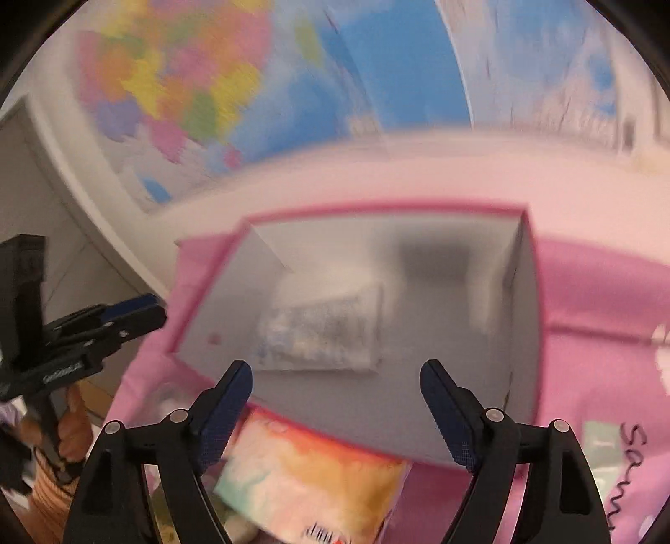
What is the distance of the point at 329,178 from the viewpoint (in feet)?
0.829

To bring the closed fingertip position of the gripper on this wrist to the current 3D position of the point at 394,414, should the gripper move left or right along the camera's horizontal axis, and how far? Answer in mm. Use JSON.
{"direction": "right", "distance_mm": 45}

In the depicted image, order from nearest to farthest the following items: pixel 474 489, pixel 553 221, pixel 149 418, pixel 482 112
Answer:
pixel 474 489
pixel 482 112
pixel 553 221
pixel 149 418

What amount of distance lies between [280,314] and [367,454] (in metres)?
0.181

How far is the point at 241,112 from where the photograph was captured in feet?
0.704

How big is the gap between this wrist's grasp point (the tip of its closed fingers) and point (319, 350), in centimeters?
10.7

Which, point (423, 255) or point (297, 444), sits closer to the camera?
point (297, 444)

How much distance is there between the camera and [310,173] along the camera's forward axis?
0.257 m

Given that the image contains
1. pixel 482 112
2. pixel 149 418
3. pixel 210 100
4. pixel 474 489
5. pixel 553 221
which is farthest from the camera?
pixel 149 418

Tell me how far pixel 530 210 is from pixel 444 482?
23.4 centimetres

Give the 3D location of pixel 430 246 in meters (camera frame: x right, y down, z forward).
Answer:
(0.082, -0.042, 0.215)

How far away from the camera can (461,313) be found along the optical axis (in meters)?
0.217

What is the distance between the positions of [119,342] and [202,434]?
0.418ft

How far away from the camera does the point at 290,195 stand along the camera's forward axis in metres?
0.297

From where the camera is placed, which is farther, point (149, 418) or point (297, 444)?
point (149, 418)

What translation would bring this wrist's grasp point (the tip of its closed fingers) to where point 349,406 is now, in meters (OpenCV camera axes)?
(0.010, 0.058, 0.074)

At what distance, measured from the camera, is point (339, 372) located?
22.5 cm

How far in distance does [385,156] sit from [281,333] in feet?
0.657

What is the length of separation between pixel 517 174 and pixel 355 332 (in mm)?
201

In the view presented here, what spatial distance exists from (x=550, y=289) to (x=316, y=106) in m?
0.267

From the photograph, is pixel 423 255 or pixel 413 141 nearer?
pixel 413 141

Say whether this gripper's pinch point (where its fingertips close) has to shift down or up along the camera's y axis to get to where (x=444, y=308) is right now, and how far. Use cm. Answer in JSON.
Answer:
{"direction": "up", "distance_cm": 2.3}

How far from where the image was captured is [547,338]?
96 mm

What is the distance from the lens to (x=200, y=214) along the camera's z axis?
426mm

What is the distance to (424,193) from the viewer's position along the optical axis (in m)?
0.219

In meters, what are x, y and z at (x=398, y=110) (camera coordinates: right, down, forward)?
(0.049, -0.146, 0.163)

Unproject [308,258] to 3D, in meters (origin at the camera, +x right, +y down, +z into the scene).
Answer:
(-0.034, -0.042, 0.301)
